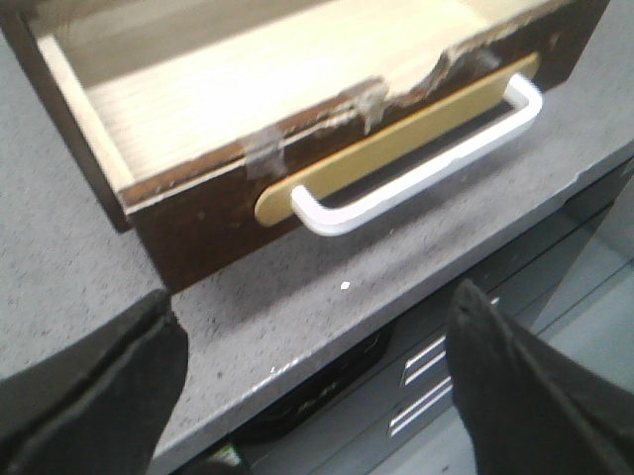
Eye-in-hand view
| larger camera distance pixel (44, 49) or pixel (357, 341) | Pixel (357, 341) |
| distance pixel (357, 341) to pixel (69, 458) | 337 mm |
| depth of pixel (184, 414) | 334 mm |
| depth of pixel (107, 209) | 399 mm |
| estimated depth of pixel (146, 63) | 377 mm |
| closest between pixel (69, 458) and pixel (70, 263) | Pixel (69, 458) |
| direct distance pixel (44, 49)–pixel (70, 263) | 185 mm |
